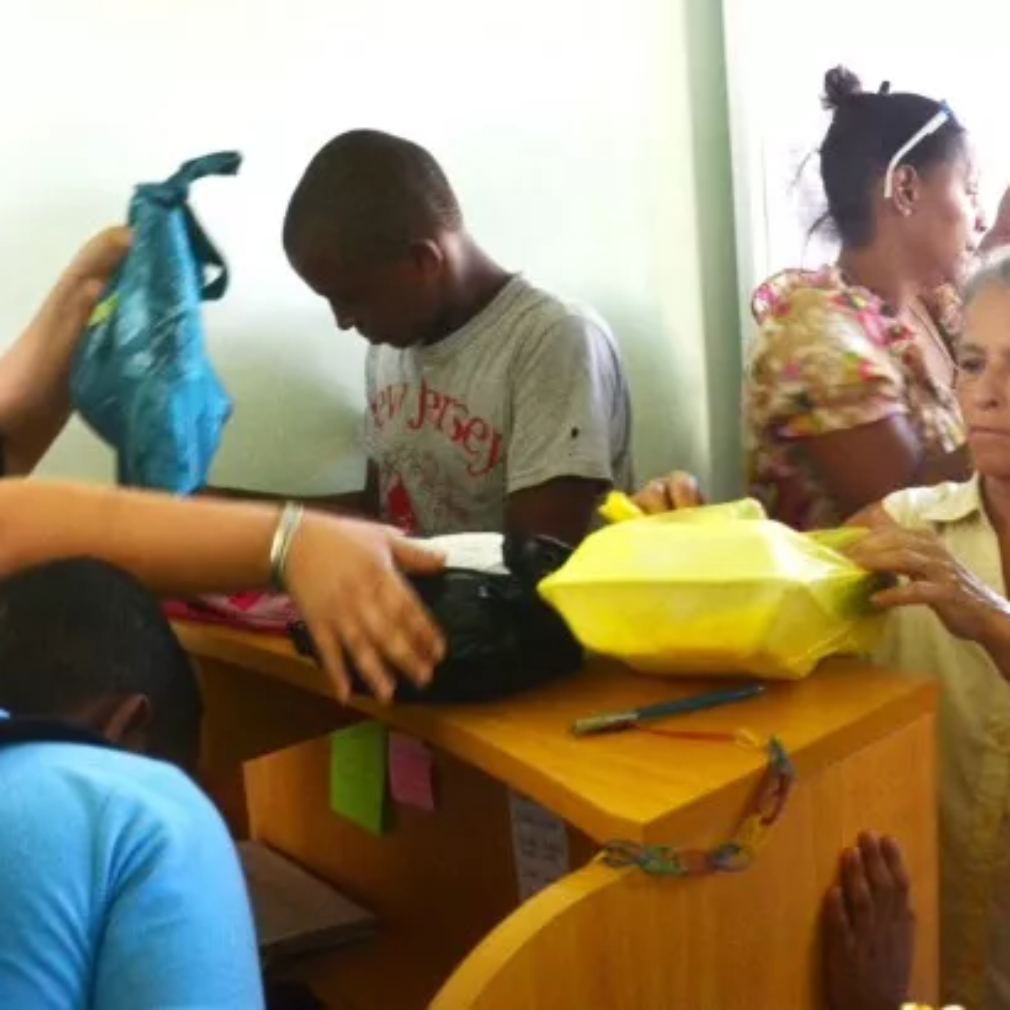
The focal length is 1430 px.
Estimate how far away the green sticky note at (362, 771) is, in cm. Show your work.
Opposite edges: (373, 721), (372, 834)
Real span ≈ 12.1 cm
Span in the image = √((373 − 372)² + (834 − 721)²) = 113 px
Distance from the camera = focal length × real span ÷ span in the image = 1430 × 12.1 ÷ 113 = 153.1 cm
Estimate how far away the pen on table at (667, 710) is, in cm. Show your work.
Opposite edges: (571, 731), (765, 688)
Real span ≈ 13.6 cm
Span in the image = √((765 − 571)² + (731 − 688)²) = 199 px
Distance from the camera = focal length × real span ÷ span in the image = 1430 × 13.6 ÷ 199 = 97.7 cm
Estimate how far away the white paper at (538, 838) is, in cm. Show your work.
Opposite edges: (513, 791), (524, 900)
Real span ≈ 9.8 cm
Span in the image = √((524 − 513)² + (900 − 791)²) = 110 px
Distance from the camera = focal length × real span ÷ span in the image = 1430 × 9.8 ÷ 110 = 127.4 cm
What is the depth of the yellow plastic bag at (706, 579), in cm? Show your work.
Opposite edges: (538, 583), (868, 602)
Real span ≈ 22.7 cm
Span in the image = √((868 − 538)² + (602 − 583)²) = 331 px
Distance from the camera = focal length × real span ÷ span in the image = 1430 × 22.7 ÷ 331 = 98.1 cm
